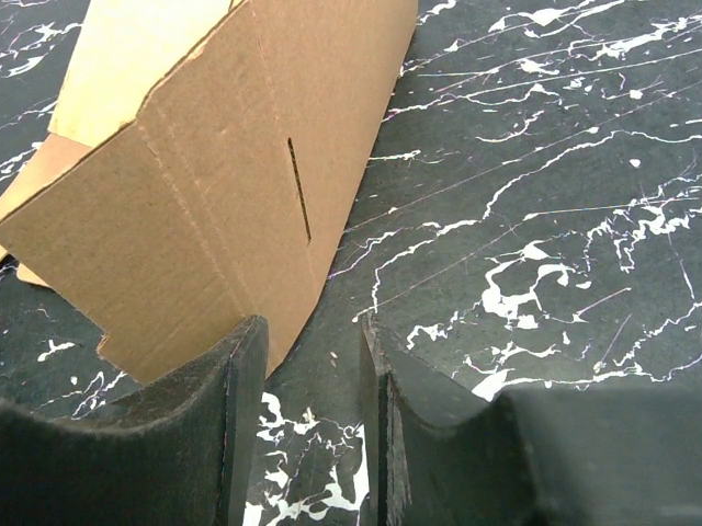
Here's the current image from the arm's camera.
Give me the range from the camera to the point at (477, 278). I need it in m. 0.207 m
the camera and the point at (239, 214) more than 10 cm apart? yep
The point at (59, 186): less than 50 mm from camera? nope
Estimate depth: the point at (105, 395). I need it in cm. 19.3 cm
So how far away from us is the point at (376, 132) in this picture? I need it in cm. 24.6 cm
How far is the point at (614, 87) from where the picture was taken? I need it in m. 0.258 m
